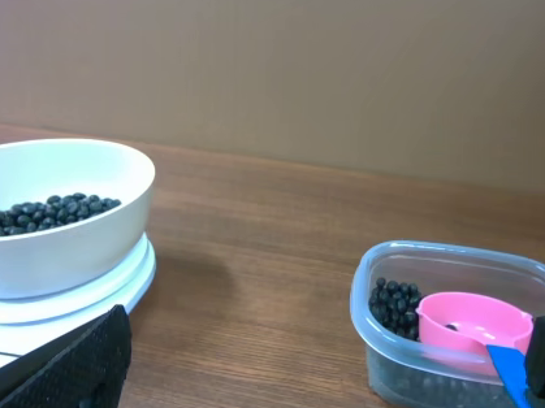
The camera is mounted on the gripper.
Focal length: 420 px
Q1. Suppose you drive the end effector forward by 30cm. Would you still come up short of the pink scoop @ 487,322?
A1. No

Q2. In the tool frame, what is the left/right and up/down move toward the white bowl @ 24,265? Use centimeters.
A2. Left by 19.5cm, down by 8.5cm

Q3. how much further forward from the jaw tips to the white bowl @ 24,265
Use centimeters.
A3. 14.1cm

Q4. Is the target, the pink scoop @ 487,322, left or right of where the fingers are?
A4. Right

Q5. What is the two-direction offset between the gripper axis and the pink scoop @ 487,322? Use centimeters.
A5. Right by 10.9cm, down by 15.1cm

